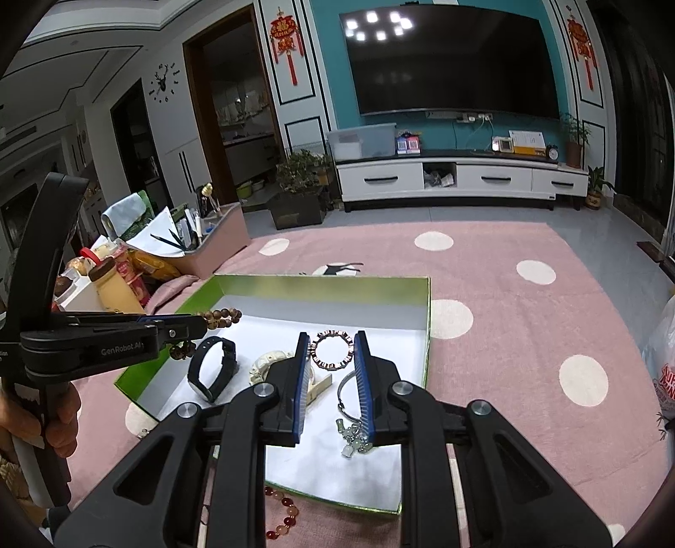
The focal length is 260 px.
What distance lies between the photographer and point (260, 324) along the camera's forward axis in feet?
1.091

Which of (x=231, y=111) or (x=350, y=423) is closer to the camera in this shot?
(x=350, y=423)

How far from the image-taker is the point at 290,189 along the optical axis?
1.960 m

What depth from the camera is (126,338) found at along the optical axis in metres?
0.089

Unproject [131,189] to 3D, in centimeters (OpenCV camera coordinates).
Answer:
(-290.5, -121.3, 273.3)

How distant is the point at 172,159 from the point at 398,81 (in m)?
2.473

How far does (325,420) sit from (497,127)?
85.96 inches

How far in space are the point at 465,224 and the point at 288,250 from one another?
1.172ft

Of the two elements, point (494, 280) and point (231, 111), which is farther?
point (231, 111)

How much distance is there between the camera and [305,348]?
0.345ft

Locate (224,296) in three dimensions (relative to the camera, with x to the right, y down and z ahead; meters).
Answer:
(-0.154, 0.033, 0.344)

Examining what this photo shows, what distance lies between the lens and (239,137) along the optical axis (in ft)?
11.112

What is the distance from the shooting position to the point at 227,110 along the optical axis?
10.946ft

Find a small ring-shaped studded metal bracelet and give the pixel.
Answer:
(331, 351)

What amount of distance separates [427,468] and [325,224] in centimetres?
180.1

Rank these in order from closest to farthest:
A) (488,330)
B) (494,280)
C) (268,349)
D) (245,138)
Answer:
1. (488,330)
2. (268,349)
3. (494,280)
4. (245,138)

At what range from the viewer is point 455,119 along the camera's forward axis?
1561mm

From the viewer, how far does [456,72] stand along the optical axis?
51.55 inches
